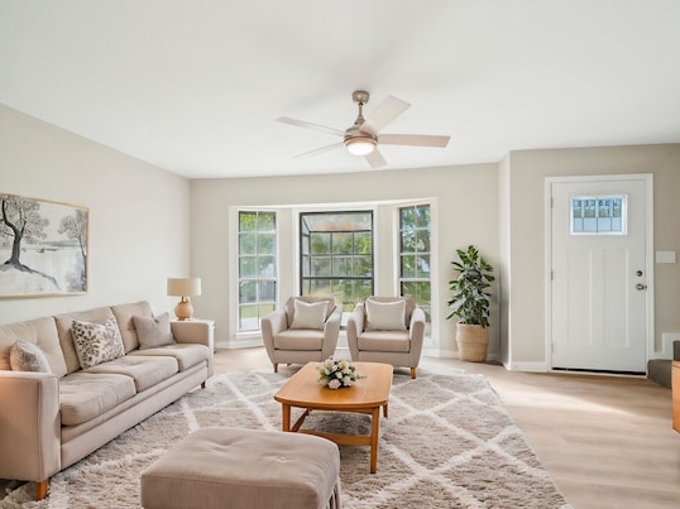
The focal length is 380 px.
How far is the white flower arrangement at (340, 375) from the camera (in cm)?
279.7
